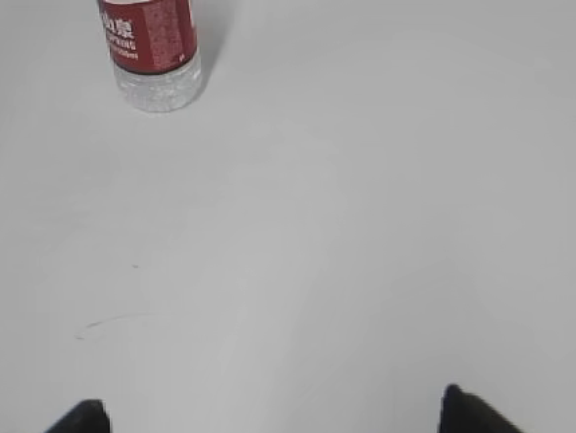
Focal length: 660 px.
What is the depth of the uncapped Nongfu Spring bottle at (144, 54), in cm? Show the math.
Real span ≈ 6.0 cm
Edges: (110, 59), (199, 46)
Span in pixels = √((199 − 110)² + (59 − 46)²) = 90 px
Depth = focal length × real span ÷ span in pixels = 660 × 6.0 ÷ 90 = 44.0 cm
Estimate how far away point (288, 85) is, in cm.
48.9
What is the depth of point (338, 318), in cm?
37.8
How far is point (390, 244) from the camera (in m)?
0.41
